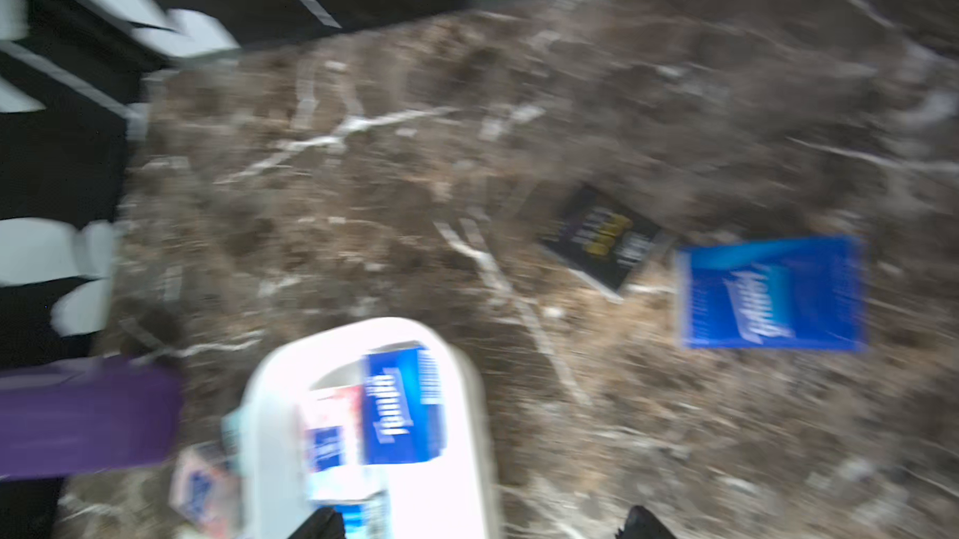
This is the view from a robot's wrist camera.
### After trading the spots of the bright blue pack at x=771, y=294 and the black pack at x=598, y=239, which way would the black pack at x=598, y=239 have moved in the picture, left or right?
Right

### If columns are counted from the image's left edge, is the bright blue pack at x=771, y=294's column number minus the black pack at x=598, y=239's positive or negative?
Positive

